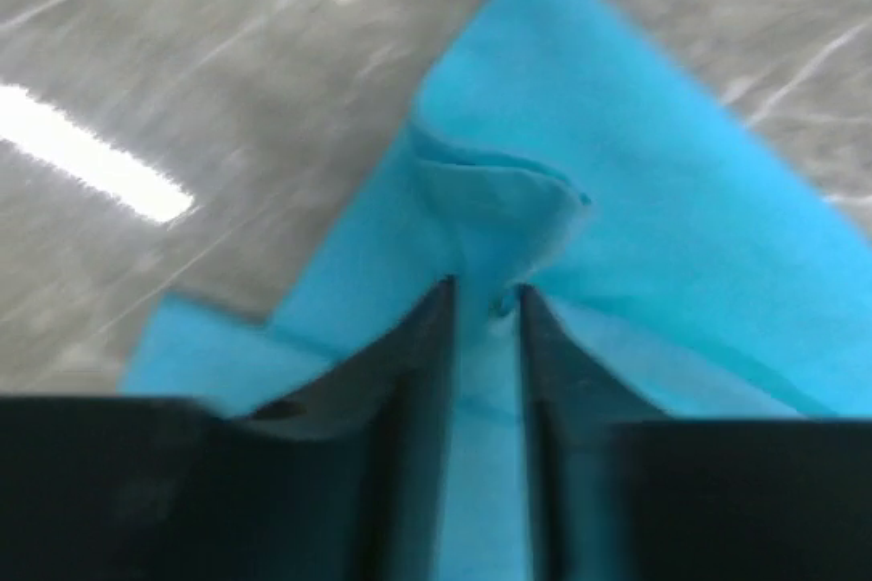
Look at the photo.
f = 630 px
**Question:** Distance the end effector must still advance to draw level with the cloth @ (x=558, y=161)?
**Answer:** 1.9 in.

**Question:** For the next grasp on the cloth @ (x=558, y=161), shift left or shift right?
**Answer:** Right.

